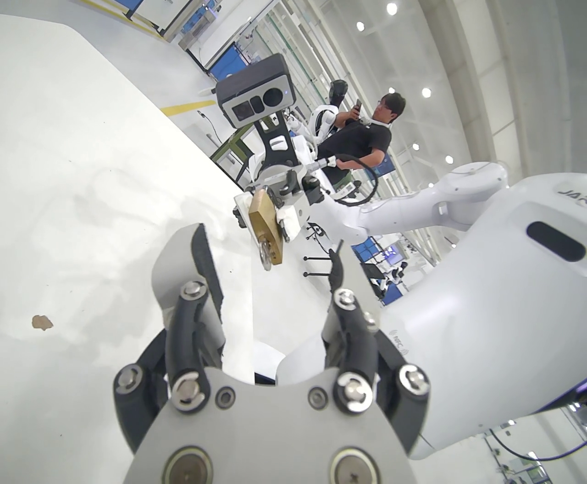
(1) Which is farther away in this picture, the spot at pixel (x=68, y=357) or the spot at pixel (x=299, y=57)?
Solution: The spot at pixel (x=299, y=57).
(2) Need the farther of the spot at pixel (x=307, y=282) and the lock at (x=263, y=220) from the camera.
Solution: The spot at pixel (x=307, y=282).
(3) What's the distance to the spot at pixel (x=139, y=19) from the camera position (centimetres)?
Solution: 313 centimetres.
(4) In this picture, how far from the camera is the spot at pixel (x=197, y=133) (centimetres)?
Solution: 266 centimetres.
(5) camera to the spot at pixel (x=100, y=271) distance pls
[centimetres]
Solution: 22 centimetres.
